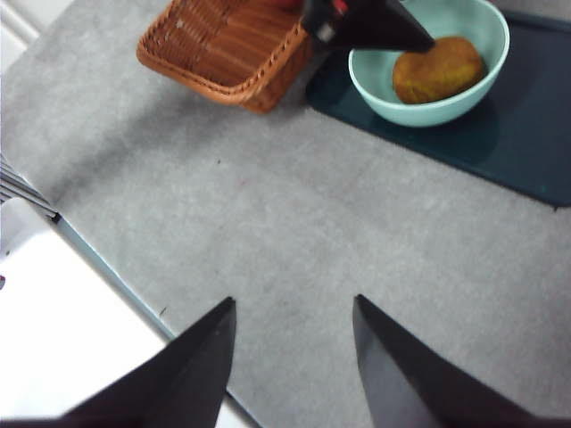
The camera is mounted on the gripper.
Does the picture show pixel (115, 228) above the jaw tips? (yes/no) Yes
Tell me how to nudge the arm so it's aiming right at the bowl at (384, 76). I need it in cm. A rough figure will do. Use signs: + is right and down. (8, -6)
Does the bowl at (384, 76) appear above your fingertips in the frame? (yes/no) Yes
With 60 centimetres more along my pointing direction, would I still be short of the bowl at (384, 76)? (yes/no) No
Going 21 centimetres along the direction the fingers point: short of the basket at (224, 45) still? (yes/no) Yes
